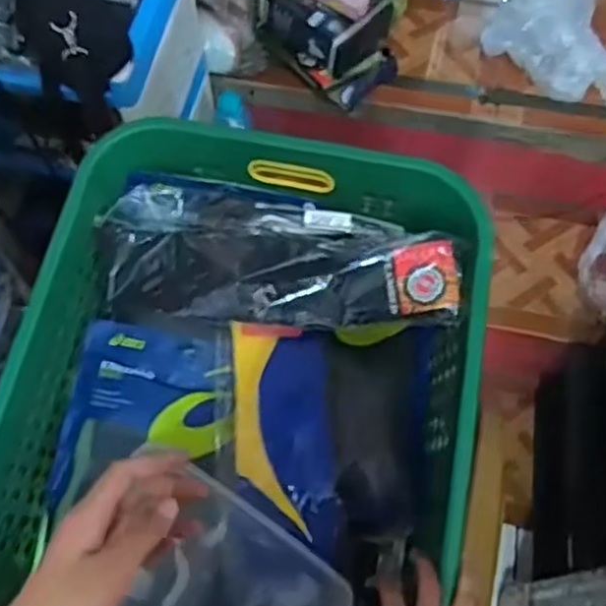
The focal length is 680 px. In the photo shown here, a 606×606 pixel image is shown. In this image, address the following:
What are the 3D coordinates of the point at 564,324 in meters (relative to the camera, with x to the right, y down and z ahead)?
(0.476, 0.037, 1.266)

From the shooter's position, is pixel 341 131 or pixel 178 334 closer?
pixel 178 334

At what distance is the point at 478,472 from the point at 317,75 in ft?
2.456

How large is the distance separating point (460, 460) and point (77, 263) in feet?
1.433

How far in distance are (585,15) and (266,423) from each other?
93.8 centimetres

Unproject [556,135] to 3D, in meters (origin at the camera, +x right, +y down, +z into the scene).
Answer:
(0.440, -0.293, 1.186)

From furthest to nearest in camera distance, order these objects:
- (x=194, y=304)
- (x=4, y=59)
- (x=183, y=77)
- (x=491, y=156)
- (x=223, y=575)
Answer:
(x=491, y=156) → (x=183, y=77) → (x=4, y=59) → (x=194, y=304) → (x=223, y=575)

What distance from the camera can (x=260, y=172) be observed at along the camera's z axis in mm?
746

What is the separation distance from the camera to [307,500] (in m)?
0.666

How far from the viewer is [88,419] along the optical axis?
0.705 metres

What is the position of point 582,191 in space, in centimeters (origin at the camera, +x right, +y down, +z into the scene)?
(51.6, -20.7, 126.5)

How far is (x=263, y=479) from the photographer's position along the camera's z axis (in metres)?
0.659

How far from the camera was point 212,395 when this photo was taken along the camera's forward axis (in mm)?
711

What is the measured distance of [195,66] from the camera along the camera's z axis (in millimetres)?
1135

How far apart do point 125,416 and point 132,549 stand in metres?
0.351

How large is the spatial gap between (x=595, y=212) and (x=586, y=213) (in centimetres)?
1.6

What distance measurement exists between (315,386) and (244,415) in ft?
0.256

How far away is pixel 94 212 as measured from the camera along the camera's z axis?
724 mm

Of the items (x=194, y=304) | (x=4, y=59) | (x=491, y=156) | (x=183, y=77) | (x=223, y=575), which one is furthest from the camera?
(x=491, y=156)

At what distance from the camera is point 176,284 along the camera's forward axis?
0.730m

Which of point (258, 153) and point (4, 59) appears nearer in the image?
point (258, 153)

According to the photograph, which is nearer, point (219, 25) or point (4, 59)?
point (4, 59)

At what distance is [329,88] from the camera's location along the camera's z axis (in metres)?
1.183
